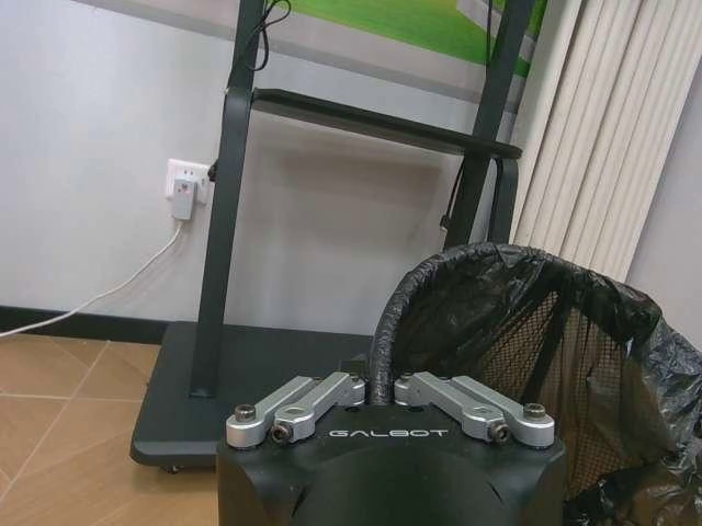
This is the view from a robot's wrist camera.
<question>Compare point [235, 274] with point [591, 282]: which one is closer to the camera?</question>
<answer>point [591, 282]</answer>
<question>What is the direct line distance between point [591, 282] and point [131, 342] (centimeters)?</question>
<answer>101.0 cm</answer>
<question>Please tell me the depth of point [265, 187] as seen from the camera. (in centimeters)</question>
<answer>97.5 cm</answer>
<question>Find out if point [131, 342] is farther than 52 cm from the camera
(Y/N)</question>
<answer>Y</answer>
